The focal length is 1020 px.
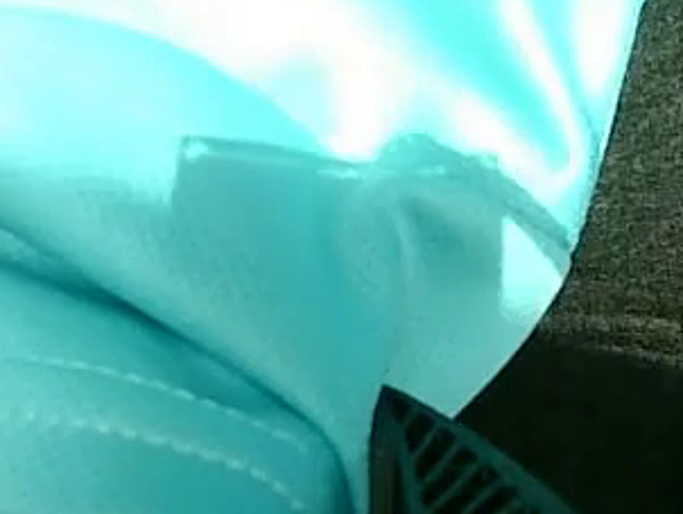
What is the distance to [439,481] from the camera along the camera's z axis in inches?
4.39

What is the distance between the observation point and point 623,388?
8.55 inches

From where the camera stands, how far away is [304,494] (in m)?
0.117

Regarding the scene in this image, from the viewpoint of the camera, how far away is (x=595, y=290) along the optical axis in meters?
0.210

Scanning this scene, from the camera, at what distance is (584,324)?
21.3 cm

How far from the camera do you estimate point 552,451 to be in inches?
8.79

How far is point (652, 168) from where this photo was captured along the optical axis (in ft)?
0.658

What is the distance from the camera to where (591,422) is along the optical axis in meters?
0.220

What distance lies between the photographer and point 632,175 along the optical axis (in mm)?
201

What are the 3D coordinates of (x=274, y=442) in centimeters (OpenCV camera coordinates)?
(-0.8, 2.2, 12.2)

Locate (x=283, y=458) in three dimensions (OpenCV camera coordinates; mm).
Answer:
(-7, 23, 120)
